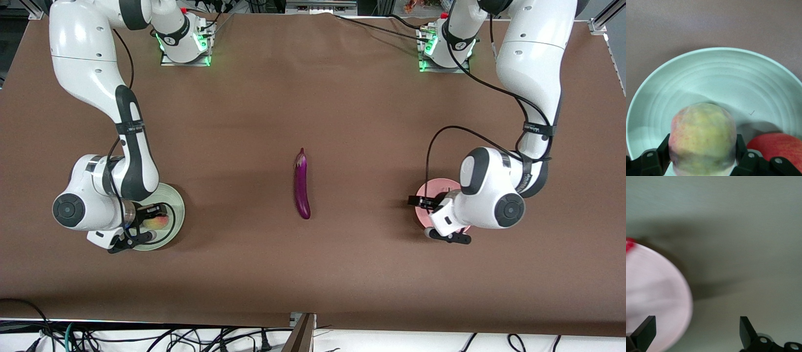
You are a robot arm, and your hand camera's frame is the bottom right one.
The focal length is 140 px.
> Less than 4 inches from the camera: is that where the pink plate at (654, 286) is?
No.
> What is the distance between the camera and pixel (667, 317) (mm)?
229 millimetres.
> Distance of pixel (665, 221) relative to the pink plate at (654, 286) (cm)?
9.6 centimetres.
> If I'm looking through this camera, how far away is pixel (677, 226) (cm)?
19.8 centimetres.
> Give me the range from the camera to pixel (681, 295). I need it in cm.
21.6 centimetres.
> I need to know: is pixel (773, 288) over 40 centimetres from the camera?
No.
